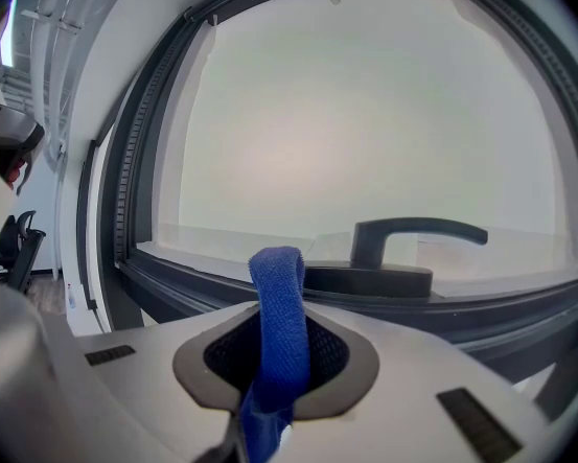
Hey, which is nearer the camera, the point at (228, 245) or the point at (384, 234)?

point at (384, 234)

Measure the straight-line distance from the point at (384, 234) to the point at (398, 102). (in cm) Leave out the unit.

15.8

Determine the additional camera distance of the point at (214, 175) over the point at (398, 102). (in cm) Leave out the unit.

8.8

Which is nearest the camera out of the point at (385, 211) and the point at (209, 143)?

point at (385, 211)

what is distance of the point at (174, 281) to the camera
(in cm) Leave out the unit.

16.1

